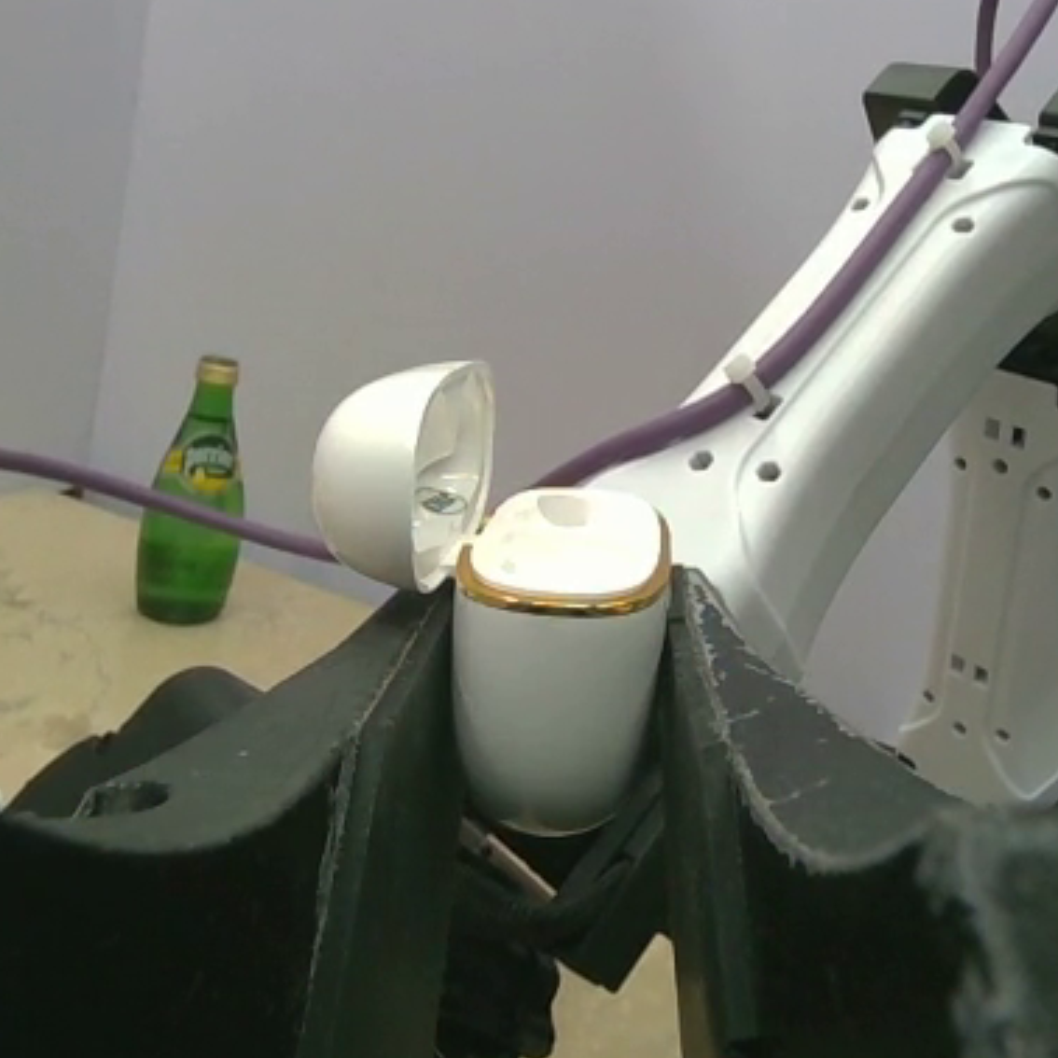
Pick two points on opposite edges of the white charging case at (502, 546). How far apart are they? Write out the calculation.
True span: about 5.3 cm
Edges: (405, 373), (632, 775)
Span in pixels = sqrt((632 - 405)^2 + (775 - 373)^2) = 462 px
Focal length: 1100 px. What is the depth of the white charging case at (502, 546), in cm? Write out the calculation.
Depth = focal length * true span / span in pixels = 1100 * 5.3 / 462 = 12.6 cm
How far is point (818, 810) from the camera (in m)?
0.071
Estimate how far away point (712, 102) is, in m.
0.787
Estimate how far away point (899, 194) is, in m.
0.310
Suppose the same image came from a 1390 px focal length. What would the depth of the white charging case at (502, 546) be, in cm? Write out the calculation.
Depth = focal length * true span / span in pixels = 1390 * 5.3 / 462 = 15.9 cm
